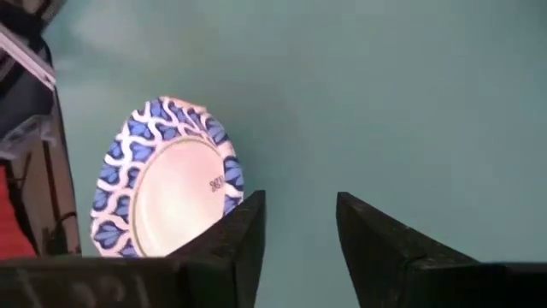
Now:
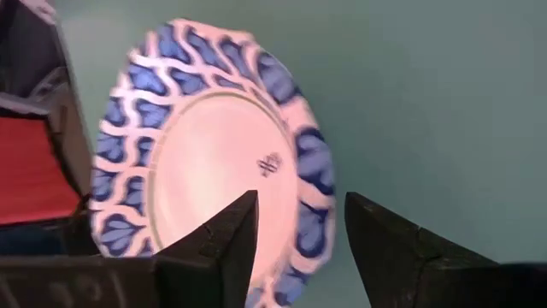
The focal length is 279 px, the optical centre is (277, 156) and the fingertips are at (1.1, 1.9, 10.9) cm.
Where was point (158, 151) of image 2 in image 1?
[142, 178]
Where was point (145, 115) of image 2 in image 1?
[136, 152]
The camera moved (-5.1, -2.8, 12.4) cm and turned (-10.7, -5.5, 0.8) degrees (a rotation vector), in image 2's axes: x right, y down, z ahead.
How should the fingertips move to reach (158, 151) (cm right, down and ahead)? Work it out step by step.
In image 1: (142, 178)
Lens distortion: small
Without the rotation = (142, 178) rotated by (10.7, 5.5, -0.8) degrees = (173, 127)
Shift in y = 127 - 151 = -24 px
Pixels from centre = 127 - 156 = -29 px
Depth = (focal length * move down - pixels from centre * move ahead) / shift = (279 * (-2.8) - (-29) * 12.4) / (-24) = (-781.2 - (-359.6)) / (-24) = -421.6 / (-24) = 17.6 cm
Right of the camera = (x - centre x) * depth / focal length = (158 - 277) * 17.6 / 279 = -7.5 cm
Down from the camera = (y - centre y) * depth / focal length = (151 - 156) * 17.6 / 279 = -0.3 cm
Offset = (right, down, depth) - fingertips = (-7.5, -0.3, 17.6) - (1.1, 1.9, 10.9) = (-8.6, -2.2, 6.7) cm
Between the fingers? no
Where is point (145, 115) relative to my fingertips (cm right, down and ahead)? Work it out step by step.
In image 1: (136, 152)
Lens distortion: too large to triangulate
Estimated depth ≈ 17.6 cm
Right of the camera = (x - centre x) * depth / focal length = (145 - 277) * 17.6 / 279 = -8.3 cm
Down from the camera = (y - centre y) * depth / focal length = (115 - 156) * 17.6 / 279 = -2.6 cm
Offset = (right, down, depth) - fingertips = (-8.3, -2.6, 17.6) - (1.1, 1.9, 10.9) = (-9.4, -4.5, 6.7) cm
Between the fingers? no
